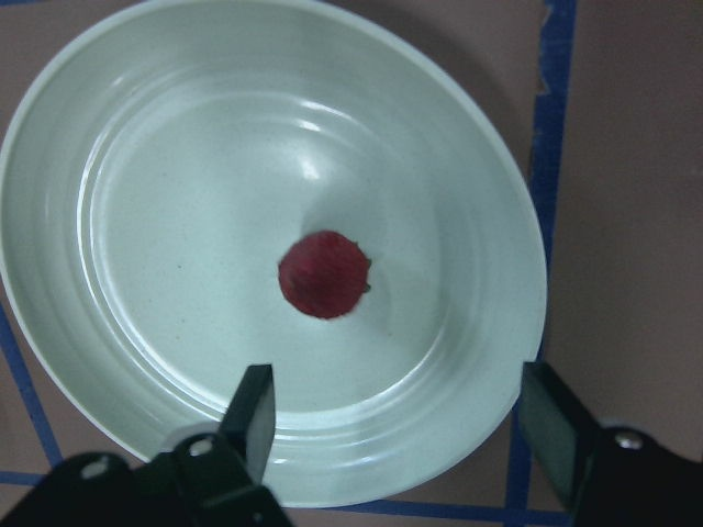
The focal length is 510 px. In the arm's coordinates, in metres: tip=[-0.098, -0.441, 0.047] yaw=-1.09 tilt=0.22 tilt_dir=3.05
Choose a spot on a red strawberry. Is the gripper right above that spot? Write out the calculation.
Red strawberry: at (323, 271)
Going straight down, the gripper lands at: (405, 321)
Gap right in the picture ≈ -0.028 m
Gap up in the picture ≈ 0.025 m
Picture right, in the arm's axes = (cos(yaw), sin(yaw)) = (cos(-1.09), sin(-1.09)) = (0.462, -0.887)
Picture up, in the arm's axes = (-sin(yaw), cos(yaw)) = (0.887, 0.462)
Move = gap right × picture right + gap up × picture up = -0.028 × (0.462, -0.887) + 0.025 × (0.887, 0.462) = (0.009, 0.036) m
Goal = tip + move = (-0.098, -0.441) + (0.009, 0.036) = (-0.089, -0.405) m
Distance to move = √(0.009² + 0.036²) = 0.037 m
Lined up (within 0.02 m)? 0.037 ≥ 0.02, so no
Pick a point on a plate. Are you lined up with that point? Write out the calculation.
Plate: at (196, 136)
Going straight down, the gripper lands at: (405, 321)
Gap right in the picture ≈ -0.073 m
Gap up in the picture ≈ 0.070 m
Picture right, in the arm's axes = (cos(yaw), sin(yaw)) = (cos(-1.09), sin(-1.09)) = (0.462, -0.887)
Picture up, in the arm's axes = (-sin(yaw), cos(yaw)) = (0.887, 0.462)
Move = gap right × picture right + gap up × picture up = -0.073 × (0.462, -0.887) + 0.070 × (0.887, 0.462) = (0.028, 0.097) m
Goal = tip + move = (-0.098, -0.441) + (0.028, 0.097) = (-0.070, -0.344) m
Distance to move = √(0.028² + 0.097²) = 0.101 m
Lined up (within 0.02 m)? 0.101 ≥ 0.02, so no
